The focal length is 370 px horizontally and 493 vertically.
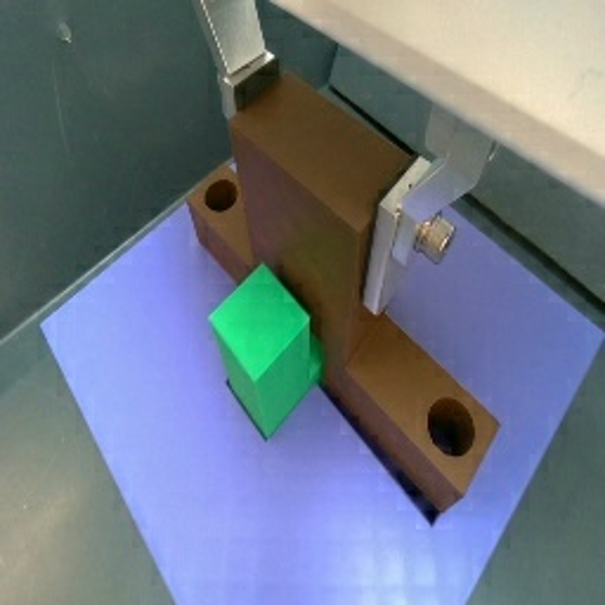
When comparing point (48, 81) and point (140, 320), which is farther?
point (48, 81)

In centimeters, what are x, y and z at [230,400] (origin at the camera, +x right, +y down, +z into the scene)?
(-3.4, 3.9, 19.3)

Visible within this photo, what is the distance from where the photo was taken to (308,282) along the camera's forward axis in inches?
5.95

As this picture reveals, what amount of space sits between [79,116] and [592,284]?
0.382 meters

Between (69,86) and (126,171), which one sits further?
(126,171)

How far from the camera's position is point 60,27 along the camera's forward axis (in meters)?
0.234

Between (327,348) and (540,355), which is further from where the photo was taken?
(540,355)

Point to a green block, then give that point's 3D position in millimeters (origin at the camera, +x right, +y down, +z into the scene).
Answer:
(261, 343), at (-14, 12, 146)

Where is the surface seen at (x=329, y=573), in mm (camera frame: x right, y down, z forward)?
(15, 89, 160)

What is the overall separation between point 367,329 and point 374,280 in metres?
0.045

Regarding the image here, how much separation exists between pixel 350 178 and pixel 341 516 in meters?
0.116

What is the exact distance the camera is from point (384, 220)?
11.0 cm

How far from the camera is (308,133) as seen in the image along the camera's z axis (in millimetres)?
128

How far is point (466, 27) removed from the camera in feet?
0.211

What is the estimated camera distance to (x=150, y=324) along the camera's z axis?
0.212 m

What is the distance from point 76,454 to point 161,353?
3.51 inches

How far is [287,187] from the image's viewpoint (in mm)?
125

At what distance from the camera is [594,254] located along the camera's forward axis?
267mm
